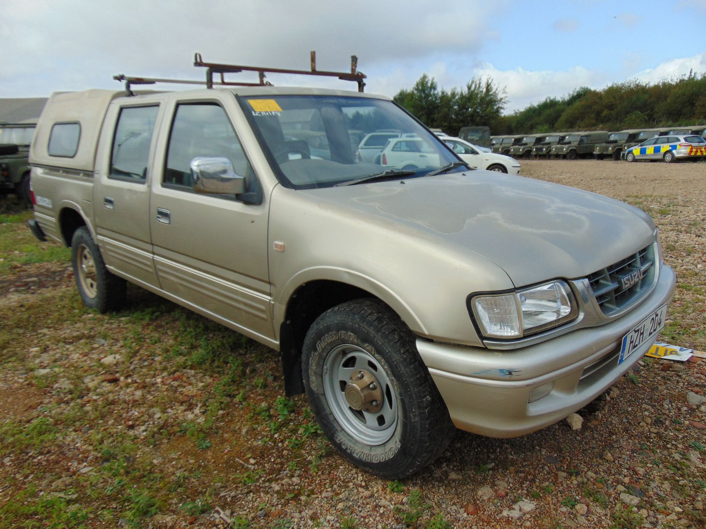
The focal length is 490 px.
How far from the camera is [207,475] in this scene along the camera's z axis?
2.33m

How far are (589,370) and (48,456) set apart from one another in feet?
8.56

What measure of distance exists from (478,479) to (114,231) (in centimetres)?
295

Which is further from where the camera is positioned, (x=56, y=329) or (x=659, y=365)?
(x=56, y=329)

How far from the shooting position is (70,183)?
402cm

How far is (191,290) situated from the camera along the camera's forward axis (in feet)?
9.84

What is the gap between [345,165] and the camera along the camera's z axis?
2.73 metres

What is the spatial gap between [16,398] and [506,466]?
2896 mm

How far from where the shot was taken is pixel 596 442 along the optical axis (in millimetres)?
2434

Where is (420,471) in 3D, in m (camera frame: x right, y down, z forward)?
(0.31, 0.96, 2.28)

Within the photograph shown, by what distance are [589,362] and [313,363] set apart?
1.18 meters

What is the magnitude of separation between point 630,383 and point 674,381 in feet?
0.89

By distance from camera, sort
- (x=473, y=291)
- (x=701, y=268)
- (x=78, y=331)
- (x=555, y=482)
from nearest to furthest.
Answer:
(x=473, y=291) < (x=555, y=482) < (x=78, y=331) < (x=701, y=268)

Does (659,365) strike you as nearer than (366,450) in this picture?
No

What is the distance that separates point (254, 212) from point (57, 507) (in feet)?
5.16

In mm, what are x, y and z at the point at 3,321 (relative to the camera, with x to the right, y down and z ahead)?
(-2991, 490, 4207)

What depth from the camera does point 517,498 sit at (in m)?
2.12

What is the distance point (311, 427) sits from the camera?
8.66ft

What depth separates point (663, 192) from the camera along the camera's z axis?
426 inches

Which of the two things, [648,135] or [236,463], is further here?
[648,135]

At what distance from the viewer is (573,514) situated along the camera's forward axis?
202 cm

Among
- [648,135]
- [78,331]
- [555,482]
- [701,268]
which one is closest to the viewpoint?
[555,482]

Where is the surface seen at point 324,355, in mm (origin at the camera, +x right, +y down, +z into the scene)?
(-133, 420, 2258)
